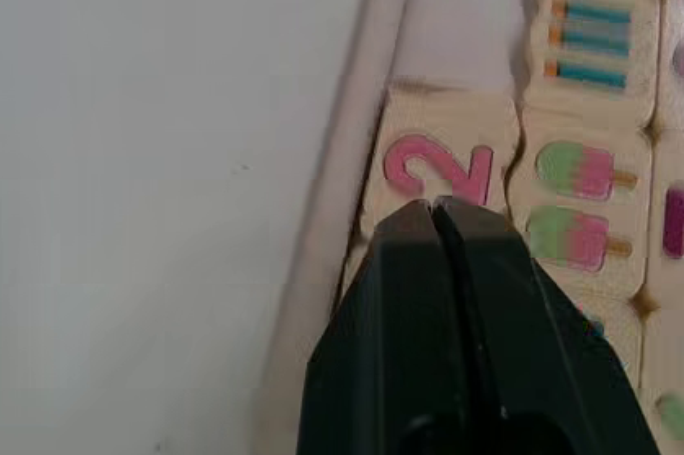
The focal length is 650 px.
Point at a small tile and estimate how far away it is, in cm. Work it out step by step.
Position in the image: (448, 141)
Endpoints: (372, 159), (504, 174)
Span in the image = sqrt((504 - 372)^2 + (174 - 159)^2) = 133 px
Physical span: about 2.6 cm
Depth = focal length * physical span / span in the image = 650 * 2.6 / 133 = 12.7 cm
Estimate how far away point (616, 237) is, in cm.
12.2
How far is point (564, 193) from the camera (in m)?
0.12
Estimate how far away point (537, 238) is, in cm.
12.2
